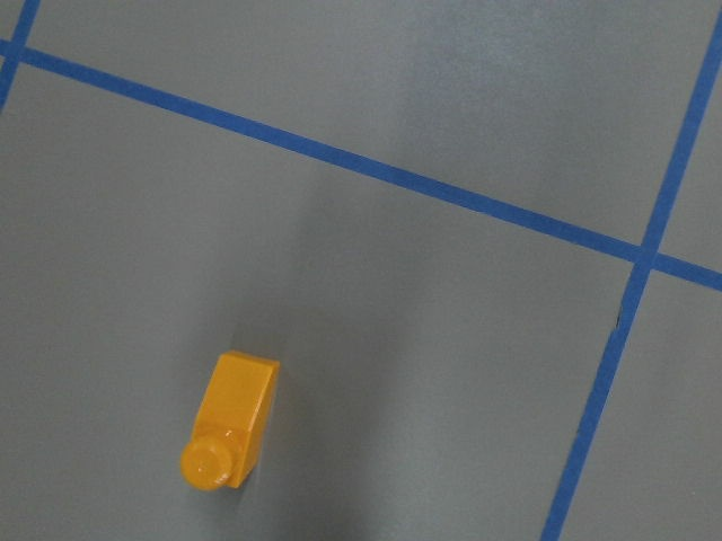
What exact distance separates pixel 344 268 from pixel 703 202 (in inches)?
8.21

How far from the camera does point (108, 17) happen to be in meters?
0.318

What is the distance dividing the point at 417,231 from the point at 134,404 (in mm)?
199

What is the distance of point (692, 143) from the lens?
0.297m

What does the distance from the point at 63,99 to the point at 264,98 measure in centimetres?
12.5

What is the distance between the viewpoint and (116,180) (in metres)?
0.316

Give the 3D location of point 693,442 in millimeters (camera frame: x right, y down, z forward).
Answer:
(188, 99, 295)

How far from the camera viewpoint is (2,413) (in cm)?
31.8

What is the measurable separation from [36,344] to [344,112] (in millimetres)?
234

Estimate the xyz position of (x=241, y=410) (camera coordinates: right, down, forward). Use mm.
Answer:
(-64, 76, 279)

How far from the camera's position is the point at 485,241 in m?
0.303

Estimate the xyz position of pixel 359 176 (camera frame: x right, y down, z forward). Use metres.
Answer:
(-0.002, -0.055, 0.308)

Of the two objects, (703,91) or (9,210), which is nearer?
(703,91)

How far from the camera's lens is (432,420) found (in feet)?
0.996

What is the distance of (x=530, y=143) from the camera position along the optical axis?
302 mm

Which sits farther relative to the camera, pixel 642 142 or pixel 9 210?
pixel 9 210

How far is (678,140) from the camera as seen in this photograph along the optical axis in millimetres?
297

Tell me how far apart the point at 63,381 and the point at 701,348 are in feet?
1.230

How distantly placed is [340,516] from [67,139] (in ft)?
0.921

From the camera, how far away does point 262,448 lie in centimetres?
30.9
